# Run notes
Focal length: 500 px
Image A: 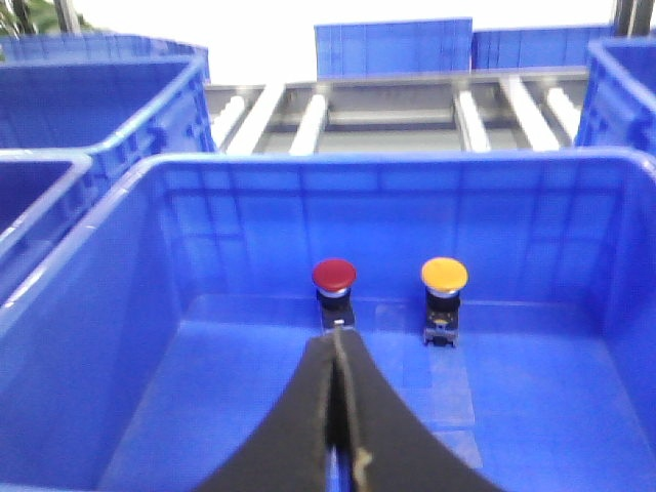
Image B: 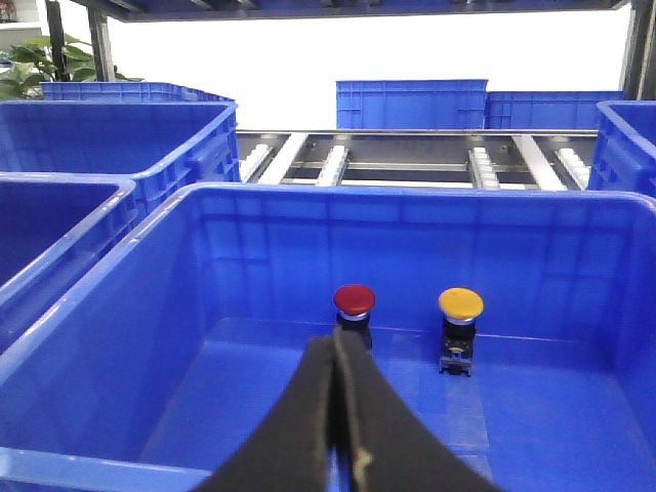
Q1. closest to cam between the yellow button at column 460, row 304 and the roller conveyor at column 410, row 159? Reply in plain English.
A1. The yellow button is nearer.

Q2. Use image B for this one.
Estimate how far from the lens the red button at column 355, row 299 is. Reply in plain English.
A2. The depth is 0.419 m.

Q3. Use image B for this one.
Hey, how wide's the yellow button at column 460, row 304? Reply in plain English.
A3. Maybe 0.036 m.

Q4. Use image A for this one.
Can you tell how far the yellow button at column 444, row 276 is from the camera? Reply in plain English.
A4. Around 0.388 m.

